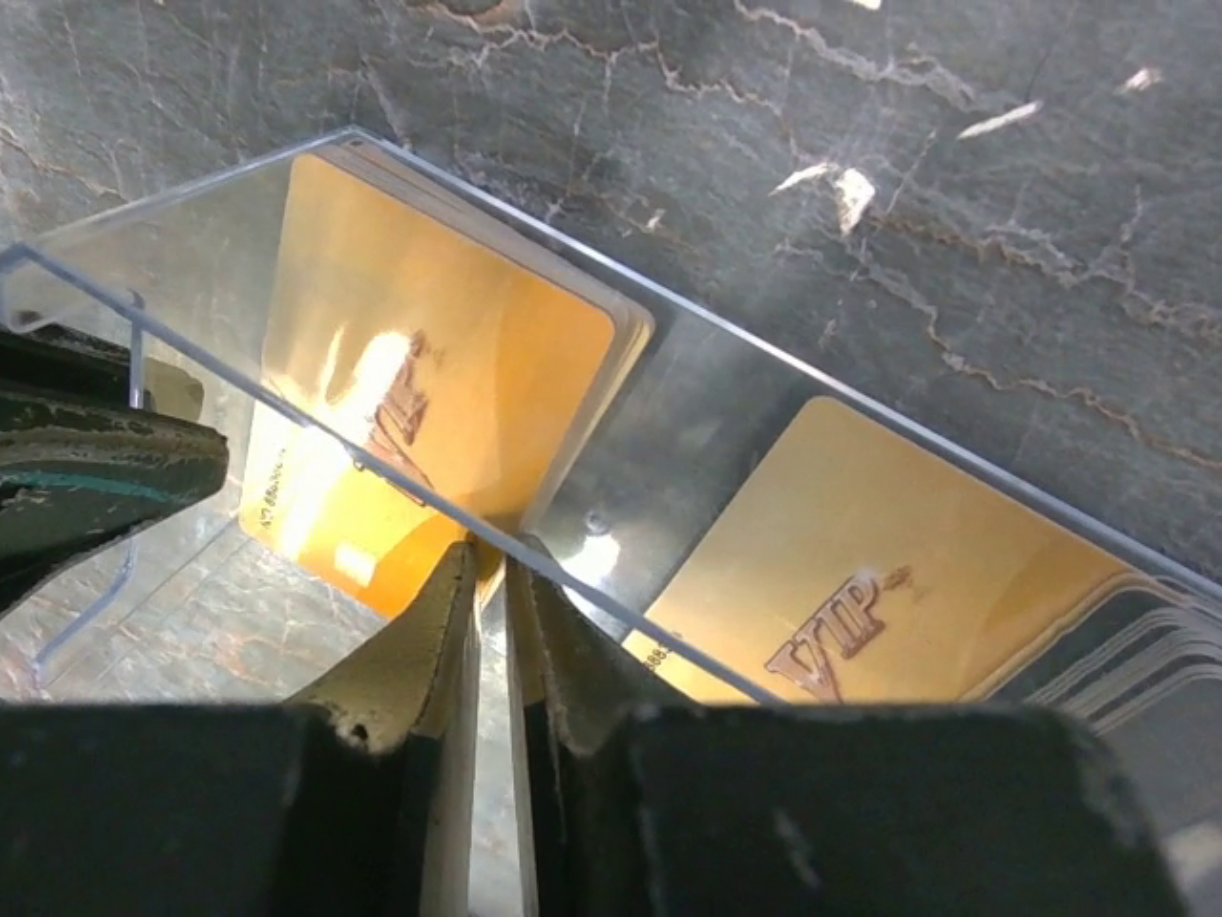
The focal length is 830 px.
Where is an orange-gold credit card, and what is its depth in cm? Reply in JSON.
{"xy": [877, 583], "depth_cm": 12.9}
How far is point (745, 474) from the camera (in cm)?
13.2
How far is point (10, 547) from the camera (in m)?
0.111
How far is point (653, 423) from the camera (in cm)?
13.4
